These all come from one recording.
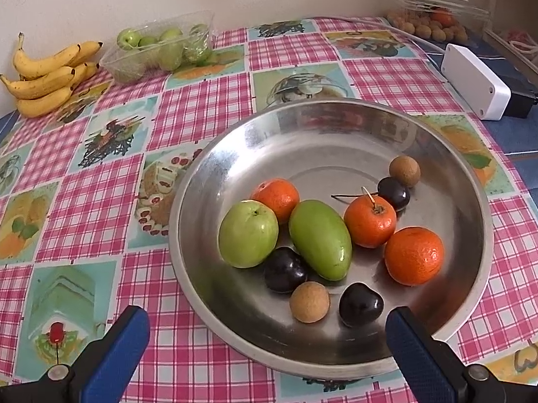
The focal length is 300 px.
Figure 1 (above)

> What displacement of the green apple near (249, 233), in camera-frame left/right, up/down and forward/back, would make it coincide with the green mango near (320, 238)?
Right: 43 mm / down: 3 mm / forward: 6 mm
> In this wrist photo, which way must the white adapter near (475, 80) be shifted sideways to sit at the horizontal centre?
Left
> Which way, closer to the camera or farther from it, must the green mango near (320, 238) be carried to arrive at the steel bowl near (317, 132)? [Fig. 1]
Farther
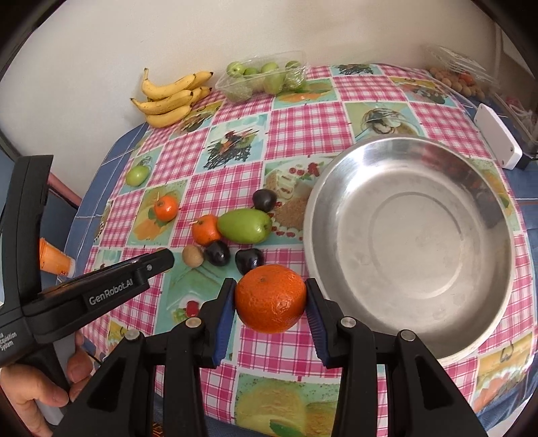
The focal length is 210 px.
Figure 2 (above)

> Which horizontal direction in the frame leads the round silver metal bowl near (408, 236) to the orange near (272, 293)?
Left
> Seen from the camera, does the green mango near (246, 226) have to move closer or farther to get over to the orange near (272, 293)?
Closer
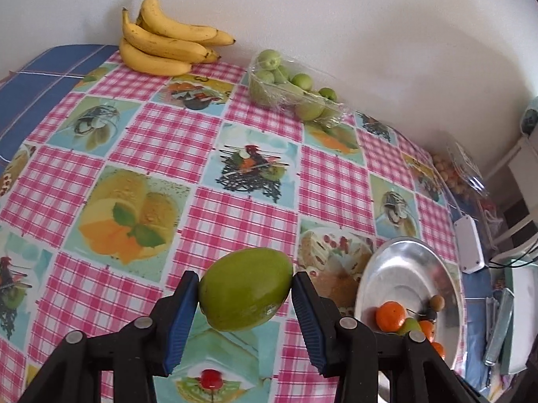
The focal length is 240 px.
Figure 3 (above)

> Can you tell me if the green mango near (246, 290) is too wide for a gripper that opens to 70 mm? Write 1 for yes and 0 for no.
0
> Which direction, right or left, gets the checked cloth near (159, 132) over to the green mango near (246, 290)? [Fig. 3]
Right
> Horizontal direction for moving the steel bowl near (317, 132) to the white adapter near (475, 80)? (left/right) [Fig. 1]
Right
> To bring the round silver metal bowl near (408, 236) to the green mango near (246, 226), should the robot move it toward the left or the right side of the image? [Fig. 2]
Left
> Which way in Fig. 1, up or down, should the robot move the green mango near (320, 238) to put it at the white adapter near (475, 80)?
Up
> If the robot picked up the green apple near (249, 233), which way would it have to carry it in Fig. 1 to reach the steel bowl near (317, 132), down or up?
Up
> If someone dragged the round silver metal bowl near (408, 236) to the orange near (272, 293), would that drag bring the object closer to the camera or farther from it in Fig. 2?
Closer
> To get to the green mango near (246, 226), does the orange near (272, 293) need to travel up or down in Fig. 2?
Up
